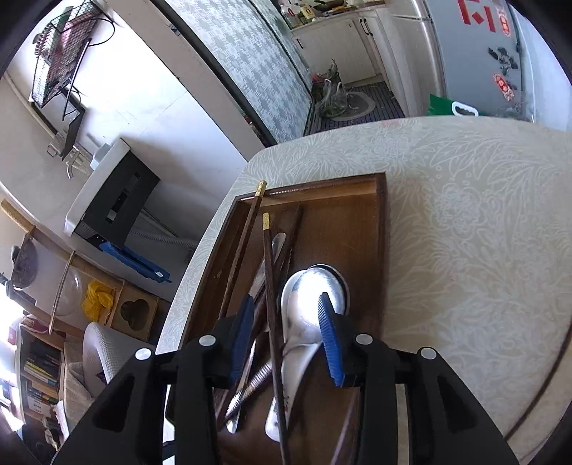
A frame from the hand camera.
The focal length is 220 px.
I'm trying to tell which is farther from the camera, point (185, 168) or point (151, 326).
Point (151, 326)
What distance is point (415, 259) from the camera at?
15.4cm
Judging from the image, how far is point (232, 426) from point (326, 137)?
37.1cm
